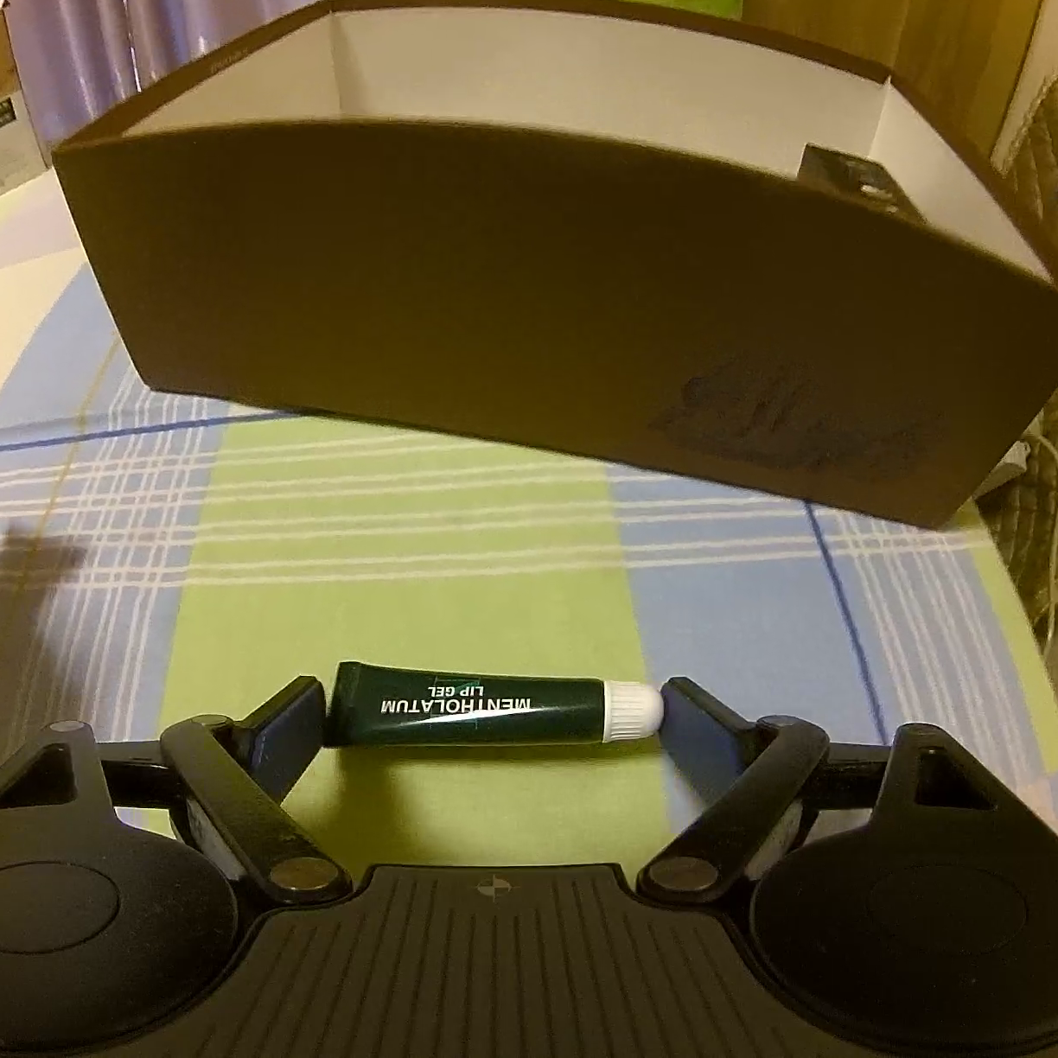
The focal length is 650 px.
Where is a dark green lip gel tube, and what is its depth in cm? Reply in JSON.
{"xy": [376, 704], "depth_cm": 13.8}
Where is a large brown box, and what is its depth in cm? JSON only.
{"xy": [511, 217], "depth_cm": 15.7}
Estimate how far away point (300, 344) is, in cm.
21.4
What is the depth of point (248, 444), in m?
0.238
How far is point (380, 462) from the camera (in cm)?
23.2
